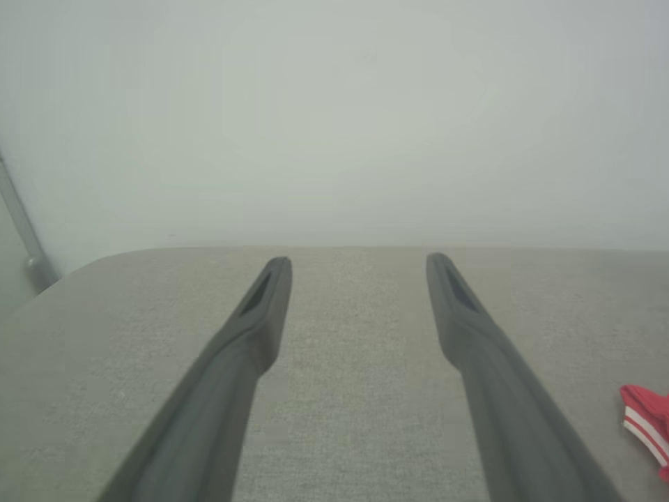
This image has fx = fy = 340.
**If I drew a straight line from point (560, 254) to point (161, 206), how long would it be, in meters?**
0.700 metres

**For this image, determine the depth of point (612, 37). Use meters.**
0.477 metres

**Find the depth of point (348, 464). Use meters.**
0.223 metres

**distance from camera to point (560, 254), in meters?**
0.452 metres

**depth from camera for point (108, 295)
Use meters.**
0.415 metres

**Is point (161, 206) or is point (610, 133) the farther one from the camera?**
point (161, 206)

